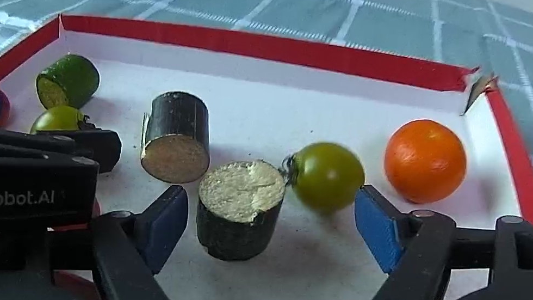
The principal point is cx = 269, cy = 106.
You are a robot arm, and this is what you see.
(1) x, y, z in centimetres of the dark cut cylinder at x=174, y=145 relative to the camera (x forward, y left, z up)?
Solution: [18.2, 4.4, -2.2]
